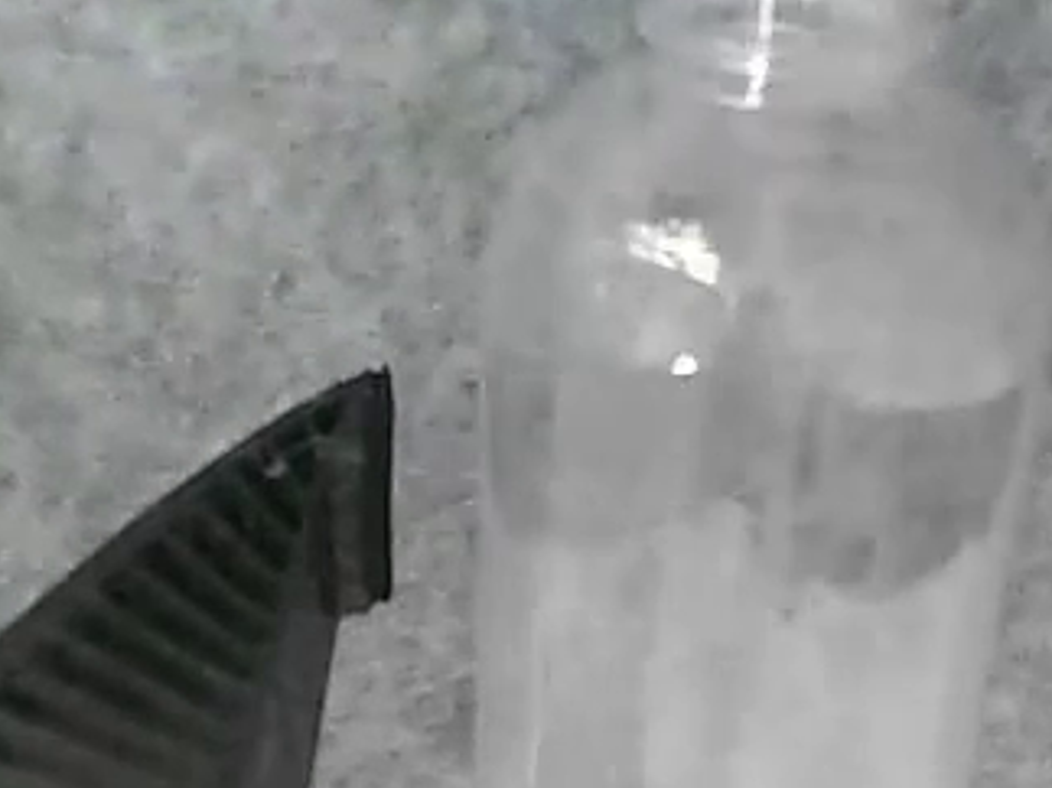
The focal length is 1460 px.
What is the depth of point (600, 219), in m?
0.13
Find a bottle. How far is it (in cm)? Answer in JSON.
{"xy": [767, 275], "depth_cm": 12.5}
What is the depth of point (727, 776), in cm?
13.8
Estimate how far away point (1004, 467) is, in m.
0.14
